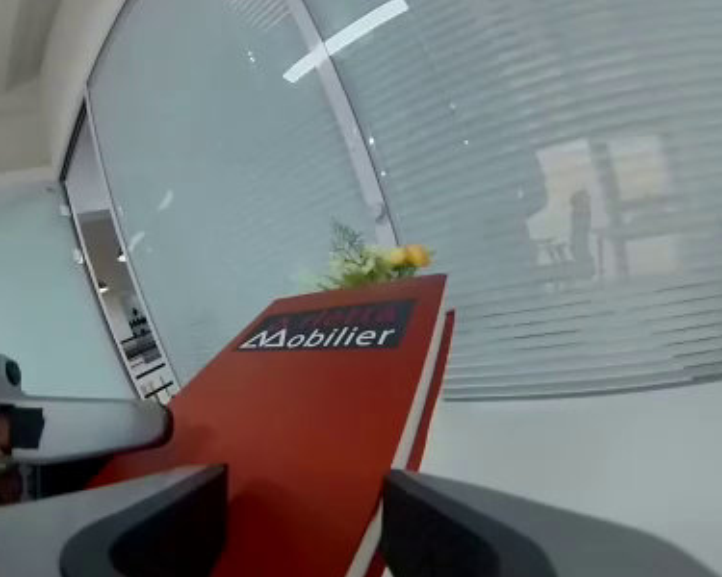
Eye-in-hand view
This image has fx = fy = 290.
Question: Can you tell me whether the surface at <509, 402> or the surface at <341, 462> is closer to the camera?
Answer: The surface at <341, 462>.

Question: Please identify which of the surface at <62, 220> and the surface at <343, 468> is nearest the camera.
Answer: The surface at <343, 468> is closest.

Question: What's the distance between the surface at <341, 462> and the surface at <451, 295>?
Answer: Estimated: 18.0 inches.

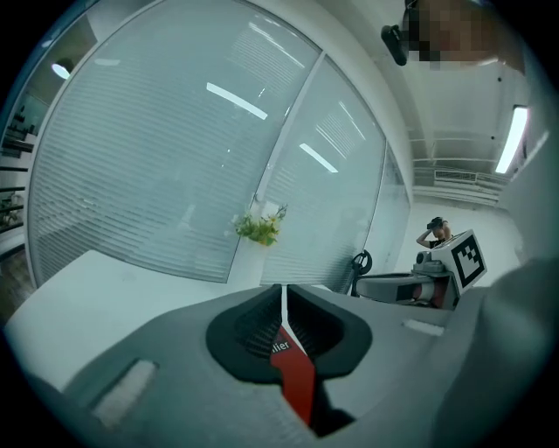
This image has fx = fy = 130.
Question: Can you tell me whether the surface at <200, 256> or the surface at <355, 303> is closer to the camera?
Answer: The surface at <355, 303>.

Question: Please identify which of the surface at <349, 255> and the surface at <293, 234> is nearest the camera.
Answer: The surface at <293, 234> is closest.

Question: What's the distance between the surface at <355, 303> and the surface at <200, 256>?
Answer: Estimated: 20.4 inches.

